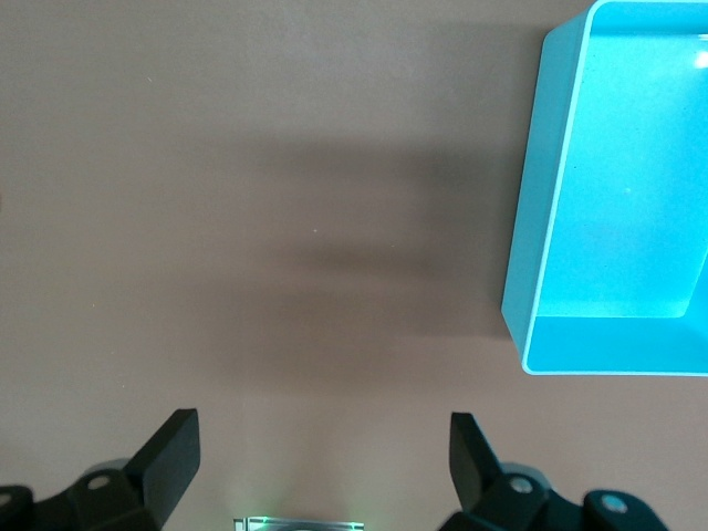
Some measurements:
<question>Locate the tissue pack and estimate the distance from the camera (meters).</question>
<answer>No tissue pack in view.</answer>
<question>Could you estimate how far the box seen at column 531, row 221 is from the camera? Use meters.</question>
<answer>0.406 m.</answer>
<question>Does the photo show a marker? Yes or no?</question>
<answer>No.</answer>
